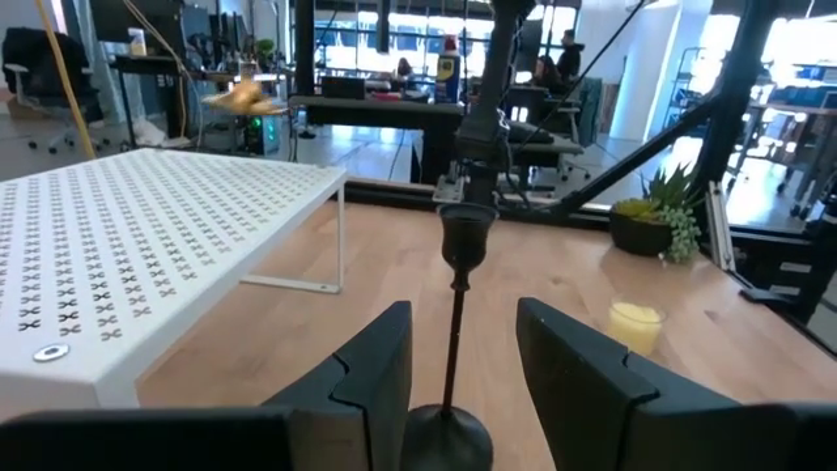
Which sideways error, right or left from the camera's view, does the yellow cup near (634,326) have when the gripper is the reference?
A. right
B. left
=> A
For a narrow frame that holds only half the photo, left or right, which half should go in so the yellow cup is excluded?
A. right
B. left
=> B
